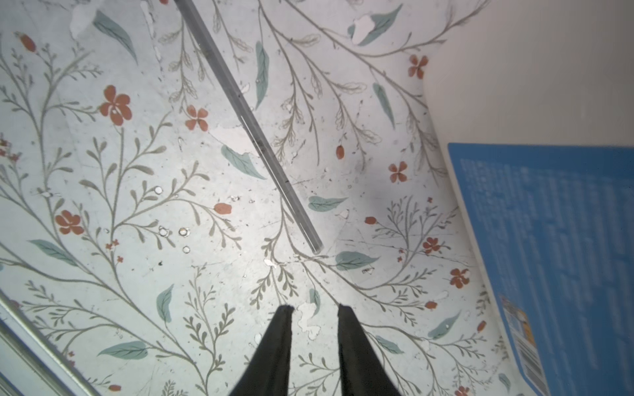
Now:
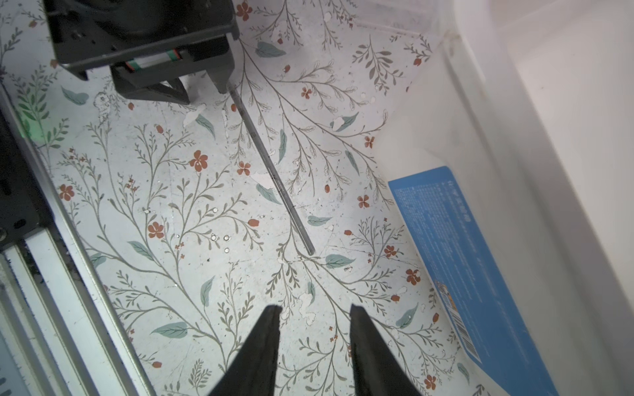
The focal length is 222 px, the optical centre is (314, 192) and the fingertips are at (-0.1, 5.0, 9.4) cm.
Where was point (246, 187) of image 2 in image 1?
[205, 151]
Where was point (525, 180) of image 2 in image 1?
out of view
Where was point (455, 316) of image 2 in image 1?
[523, 344]
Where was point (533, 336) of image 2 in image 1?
out of view
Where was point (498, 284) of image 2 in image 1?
out of view
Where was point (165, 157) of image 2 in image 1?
[53, 100]
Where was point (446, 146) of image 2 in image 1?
out of view
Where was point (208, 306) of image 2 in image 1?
[170, 321]
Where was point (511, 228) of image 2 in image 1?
out of view
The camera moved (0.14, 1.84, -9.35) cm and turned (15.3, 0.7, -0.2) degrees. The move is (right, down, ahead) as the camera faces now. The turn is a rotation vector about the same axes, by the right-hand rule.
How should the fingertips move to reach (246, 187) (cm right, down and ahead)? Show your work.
Match in image 1: (205, 151)
Lens distortion: small
Corrected for the turn = (205, 151) rotated by (-15.3, -0.7, 0.2) degrees = (203, 210)
Shift in x = 203 - 246 = -43 px
Pixels from centre = 203 - 314 = -111 px
Depth = (focal length · move right - pixels from centre · move ahead) / shift = (222 · 0.14 - (-111) · (-9.35)) / (-43) = (31.08 - 1037.85) / (-43) = -1006.77 / (-43) = 23.4 cm
Right of the camera = (x - centre x) · depth / focal length = (246 - 314) · 23.4 / 222 = -7.2 cm
Down from the camera = (y - centre y) · depth / focal length = (187 - 192) · 23.4 / 222 = -0.5 cm
From the fingertips = (right, down, depth) - fingertips = (-7.2, -0.5, 23.4) - (-0.1, 5.0, 9.4) = (-7.1, -5.5, 14.0) cm
Between the fingers? no
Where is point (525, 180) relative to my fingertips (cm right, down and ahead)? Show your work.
Match in image 1: out of view, so can't triangulate
Depth ≈ 7.6 cm
Right of the camera = (x - centre x) · depth / focal length = (525 - 314) · 7.6 / 222 = 7.2 cm
Down from the camera = (y - centre y) · depth / focal length = (180 - 192) · 7.6 / 222 = -0.4 cm
From the fingertips = (right, down, depth) - fingertips = (7.2, -0.4, 7.6) - (-0.1, 5.0, 9.4) = (7.3, -5.4, -1.8) cm
Between the fingers? no
